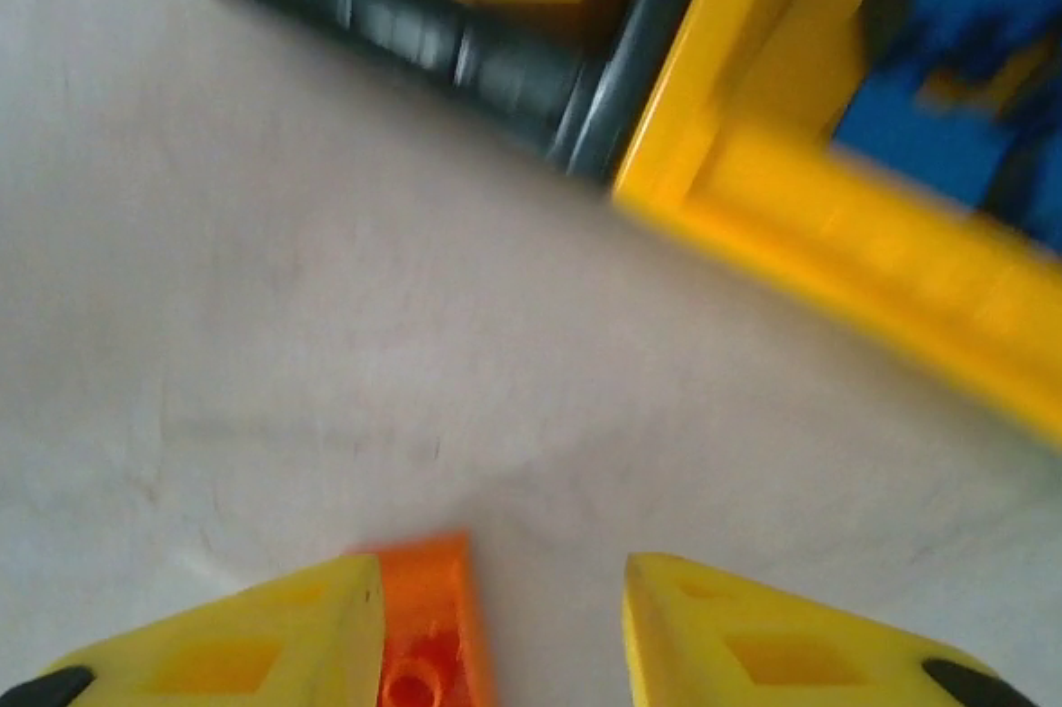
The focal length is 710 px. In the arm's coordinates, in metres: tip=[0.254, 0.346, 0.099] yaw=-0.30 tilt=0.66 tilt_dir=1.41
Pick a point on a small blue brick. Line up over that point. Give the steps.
Small blue brick: at (952, 154)
Where the gripper would land: (537, 528)
Gap right in the picture ≈ 0.090 m
Gap up in the picture ≈ 0.078 m
Picture right, in the arm's axes = (cos(yaw), sin(yaw)) = (cos(-0.30), sin(-0.30)) = (0.955, -0.296)
Picture up, in the arm's axes = (-sin(yaw), cos(yaw)) = (0.296, 0.955)
Move = gap right · picture right + gap up · picture up = 0.090 · (0.955, -0.296) + 0.078 · (0.296, 0.955) = (0.109, 0.048) m
New position = tip + move = (0.254, 0.346) + (0.109, 0.048) = (0.363, 0.394) m
Distance to move = √(0.109² + 0.048²) = 0.119 m
Lined up before the move (within 0.02 m)? 0.119 ≥ 0.02, so no
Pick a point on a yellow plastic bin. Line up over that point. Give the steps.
Yellow plastic bin: at (732, 166)
Where the gripper would land: (537, 528)
Gap right in the picture ≈ 0.043 m
Gap up in the picture ≈ 0.074 m
Picture right, in the arm's axes = (cos(yaw), sin(yaw)) = (cos(-0.30), sin(-0.30)) = (0.955, -0.296)
Picture up, in the arm's axes = (-sin(yaw), cos(yaw)) = (0.296, 0.955)
Move = gap right · picture right + gap up · picture up = 0.043 · (0.955, -0.296) + 0.074 · (0.296, 0.955) = (0.063, 0.058) m
New position = tip + move = (0.254, 0.346) + (0.063, 0.058) = (0.317, 0.404) m
Distance to move = √(0.063² + 0.058²) = 0.086 m
Lined up before the move (within 0.02 m)? 0.086 ≥ 0.02, so no
